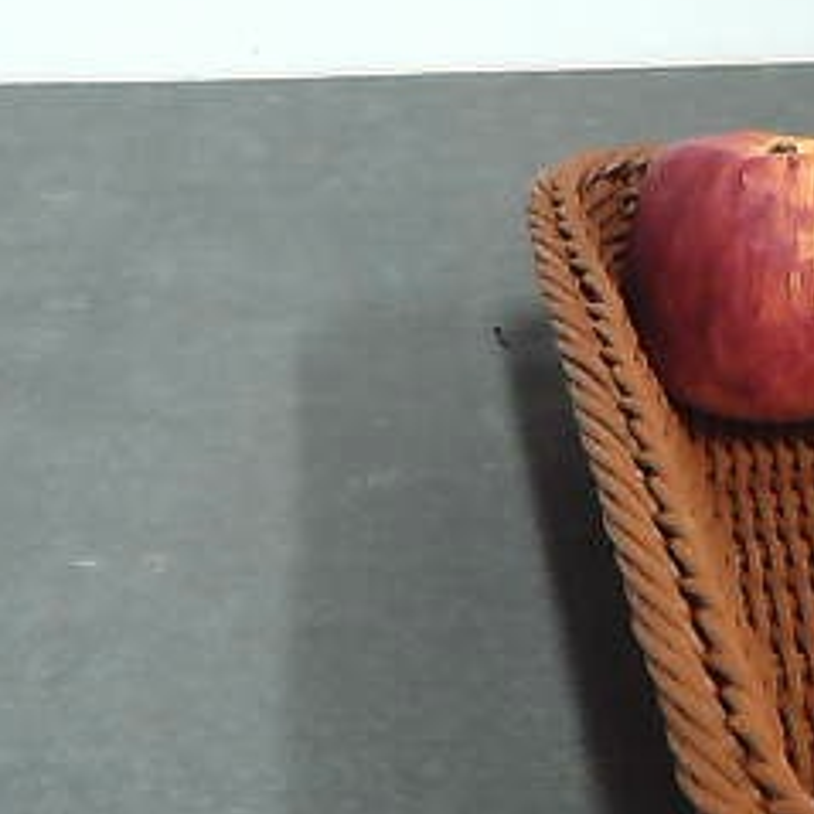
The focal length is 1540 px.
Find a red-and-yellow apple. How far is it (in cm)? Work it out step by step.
Pixel: (778, 246)
Opposite edges: (776, 137), (776, 420)
Apparent span = 420 - 137 = 283 px
Actual span ~ 6.7 cm
Distance from the camera = focal length * actual span / apparent span = 1540 * 6.7 / 283 = 36.5 cm
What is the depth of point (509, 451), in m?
0.414
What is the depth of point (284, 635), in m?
0.348
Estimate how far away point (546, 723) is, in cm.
31.8
